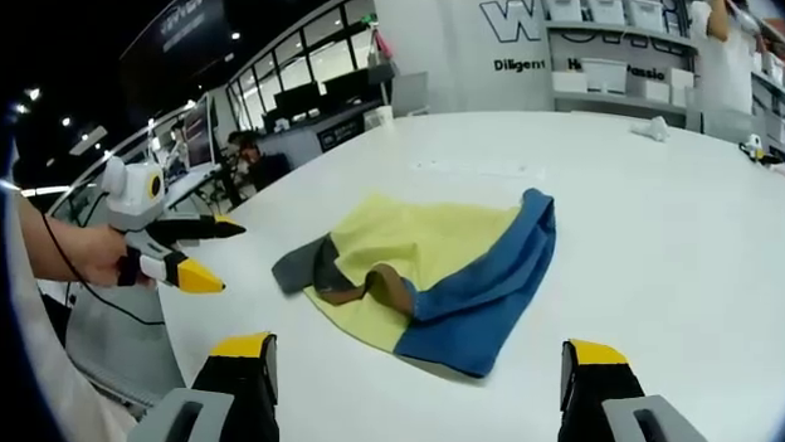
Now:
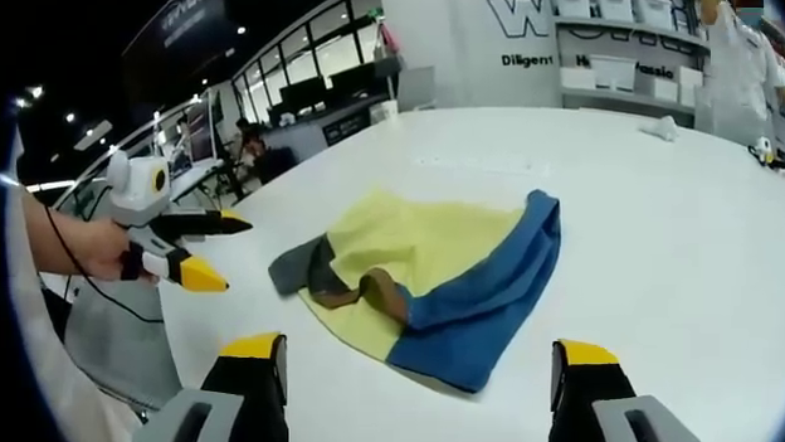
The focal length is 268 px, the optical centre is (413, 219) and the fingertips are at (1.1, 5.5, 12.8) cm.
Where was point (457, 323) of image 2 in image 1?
[460, 313]
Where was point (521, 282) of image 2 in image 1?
[519, 274]
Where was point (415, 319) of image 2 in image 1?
[421, 311]
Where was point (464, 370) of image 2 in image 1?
[469, 357]
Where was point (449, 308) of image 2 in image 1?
[453, 300]
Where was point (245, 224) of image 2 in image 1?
[239, 228]
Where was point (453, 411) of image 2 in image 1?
[459, 397]
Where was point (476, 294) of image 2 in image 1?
[477, 285]
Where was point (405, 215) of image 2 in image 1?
[405, 216]
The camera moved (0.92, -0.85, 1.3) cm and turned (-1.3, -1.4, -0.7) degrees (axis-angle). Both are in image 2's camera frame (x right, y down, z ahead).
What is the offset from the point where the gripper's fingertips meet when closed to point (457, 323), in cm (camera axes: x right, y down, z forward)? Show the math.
Match in image 1: (460, 313)
Lens distortion: small
Without the rotation = (460, 313) rotated by (1.3, 1.4, 0.7) degrees = (465, 307)
Disparity in y = 307 − 323 = -16 px
Pixels from centre = 307 − 219 = 88 px
Depth = (focal length × move down − pixels from centre × move ahead) / disparity = (268 × (-0.85) − 88 × 1.3) / (-16) = (-227.8 − 114.4) / (-16) = -342.2 / (-16) = 21.4 cm
Right of the camera ≈ 3.7 cm
Down from the camera ≈ 8.8 cm
Offset = (right, down, depth) − fingertips = (3.7, 8.8, 21.4) − (1.1, 5.5, 12.8) = (2.6, 3.3, 8.6) cm
Would the fingertips close on that exact spot? no
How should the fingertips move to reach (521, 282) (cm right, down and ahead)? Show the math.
Match in image 1: (519, 274)
Lens distortion: too large to triangulate
Estimated depth ≈ 22.5 cm
Right of the camera ≈ 9.8 cm
Down from the camera ≈ 5.8 cm
Offset = (right, down, depth) − fingertips = (9.8, 5.8, 22.5) − (1.1, 5.5, 12.8) = (8.7, 0.3, 9.7) cm
Would the fingertips close on that exact spot? no
